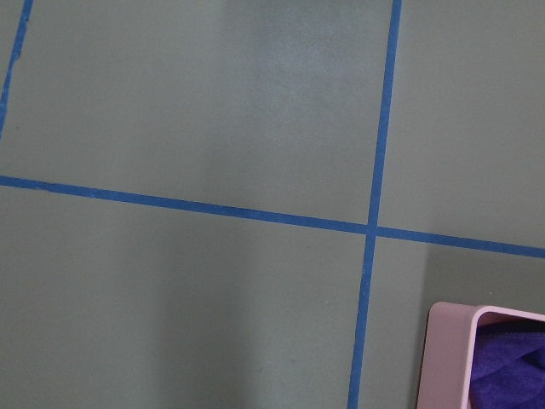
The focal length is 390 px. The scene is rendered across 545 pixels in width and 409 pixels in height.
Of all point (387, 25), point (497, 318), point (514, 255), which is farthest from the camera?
point (387, 25)

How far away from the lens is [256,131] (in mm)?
415

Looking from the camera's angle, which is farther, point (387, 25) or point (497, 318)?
point (387, 25)

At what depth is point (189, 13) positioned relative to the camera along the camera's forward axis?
430 mm

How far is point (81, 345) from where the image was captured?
1.275ft

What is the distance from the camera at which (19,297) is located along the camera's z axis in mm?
394

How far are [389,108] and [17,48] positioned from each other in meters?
0.41

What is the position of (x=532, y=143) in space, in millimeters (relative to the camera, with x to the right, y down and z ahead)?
(275, -63, 417)

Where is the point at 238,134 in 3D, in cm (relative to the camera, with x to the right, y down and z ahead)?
(-3.7, -7.3, 41.5)

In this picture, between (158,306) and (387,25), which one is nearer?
(158,306)

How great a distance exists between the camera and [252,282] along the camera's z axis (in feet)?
1.30

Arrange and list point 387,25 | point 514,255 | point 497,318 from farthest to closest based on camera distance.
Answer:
point 387,25 > point 514,255 > point 497,318

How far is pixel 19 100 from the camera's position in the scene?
0.42 m

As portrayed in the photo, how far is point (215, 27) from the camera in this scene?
42.8 cm

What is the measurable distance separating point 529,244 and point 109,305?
1.416ft

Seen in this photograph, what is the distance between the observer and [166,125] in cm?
41.5

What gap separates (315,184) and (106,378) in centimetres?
28.3

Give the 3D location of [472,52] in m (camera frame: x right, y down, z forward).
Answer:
(0.216, -0.164, 0.428)

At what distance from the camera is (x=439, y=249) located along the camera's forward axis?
0.40 meters

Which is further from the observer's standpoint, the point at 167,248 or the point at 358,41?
the point at 358,41

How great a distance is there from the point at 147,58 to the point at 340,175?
24.2cm

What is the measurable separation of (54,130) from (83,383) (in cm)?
25.8

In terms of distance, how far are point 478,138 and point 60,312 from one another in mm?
465
